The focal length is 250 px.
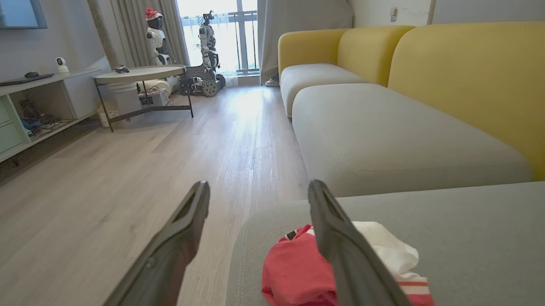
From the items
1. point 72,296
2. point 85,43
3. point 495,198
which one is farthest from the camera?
point 85,43

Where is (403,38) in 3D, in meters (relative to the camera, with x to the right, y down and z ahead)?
(0.720, -0.631, 1.399)

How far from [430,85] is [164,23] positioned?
126.18 inches

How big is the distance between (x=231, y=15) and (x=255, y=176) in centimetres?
290.4

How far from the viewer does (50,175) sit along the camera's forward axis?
1387 millimetres

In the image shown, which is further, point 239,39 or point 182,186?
point 239,39

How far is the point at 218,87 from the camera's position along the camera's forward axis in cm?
317.3

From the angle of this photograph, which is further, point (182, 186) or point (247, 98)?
point (247, 98)

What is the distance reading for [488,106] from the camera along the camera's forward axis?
0.840m

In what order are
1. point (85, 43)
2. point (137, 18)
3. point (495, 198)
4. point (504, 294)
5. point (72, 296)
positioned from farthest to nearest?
point (137, 18)
point (85, 43)
point (72, 296)
point (495, 198)
point (504, 294)

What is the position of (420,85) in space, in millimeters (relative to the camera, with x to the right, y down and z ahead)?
(691, -321, 1205)

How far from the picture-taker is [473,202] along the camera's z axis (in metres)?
0.481

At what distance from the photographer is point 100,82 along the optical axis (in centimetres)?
187.6

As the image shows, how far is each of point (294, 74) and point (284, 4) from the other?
59.77 inches

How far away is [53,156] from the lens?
1.651m

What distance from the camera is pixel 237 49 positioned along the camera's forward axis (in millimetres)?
3533

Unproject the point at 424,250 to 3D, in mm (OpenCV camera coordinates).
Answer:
(224, 145, 385)

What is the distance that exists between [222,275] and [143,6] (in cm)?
346.7

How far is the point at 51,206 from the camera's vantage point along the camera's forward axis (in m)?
1.115

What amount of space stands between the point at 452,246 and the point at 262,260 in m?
0.290

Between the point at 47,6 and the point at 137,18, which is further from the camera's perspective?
the point at 137,18

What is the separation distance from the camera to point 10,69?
5.376 ft

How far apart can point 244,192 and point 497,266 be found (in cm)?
92.4
